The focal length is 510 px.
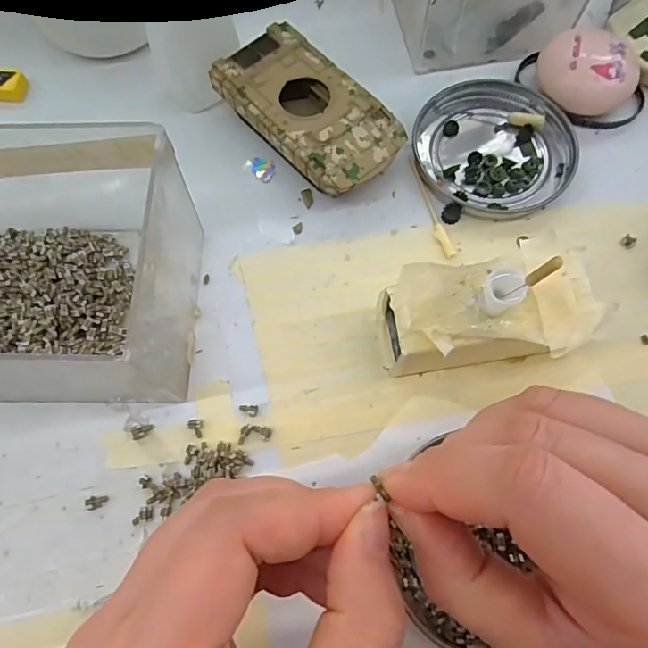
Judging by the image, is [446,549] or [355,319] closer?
[446,549]

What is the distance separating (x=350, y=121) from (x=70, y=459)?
0.19 metres

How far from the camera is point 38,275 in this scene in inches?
9.10

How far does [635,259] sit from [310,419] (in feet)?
0.56

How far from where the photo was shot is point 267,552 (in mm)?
121

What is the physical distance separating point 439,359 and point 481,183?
0.310 feet

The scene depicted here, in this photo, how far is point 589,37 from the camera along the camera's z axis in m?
0.26

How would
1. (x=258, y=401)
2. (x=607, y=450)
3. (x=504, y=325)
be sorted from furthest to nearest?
(x=258, y=401) > (x=504, y=325) > (x=607, y=450)

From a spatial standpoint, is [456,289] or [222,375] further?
[222,375]

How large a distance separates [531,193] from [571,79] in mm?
60

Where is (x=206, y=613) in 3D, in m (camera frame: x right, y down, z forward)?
(-0.025, 0.063, 0.110)

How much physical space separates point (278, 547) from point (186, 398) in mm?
109

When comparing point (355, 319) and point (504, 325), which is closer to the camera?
point (504, 325)

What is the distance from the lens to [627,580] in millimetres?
101

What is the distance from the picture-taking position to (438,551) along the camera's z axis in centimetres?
13.3

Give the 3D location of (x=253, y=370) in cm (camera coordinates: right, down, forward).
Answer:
(-3.1, 2.1, 22.4)

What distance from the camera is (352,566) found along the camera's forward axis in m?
0.12

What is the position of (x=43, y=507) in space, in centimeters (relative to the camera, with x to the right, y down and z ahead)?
(-11.3, 7.4, 20.5)

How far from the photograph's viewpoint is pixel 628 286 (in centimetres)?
23.5

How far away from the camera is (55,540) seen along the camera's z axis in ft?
0.66

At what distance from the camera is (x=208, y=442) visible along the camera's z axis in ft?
0.69

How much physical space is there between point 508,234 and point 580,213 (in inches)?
1.49

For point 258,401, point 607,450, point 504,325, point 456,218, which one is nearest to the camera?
point 607,450
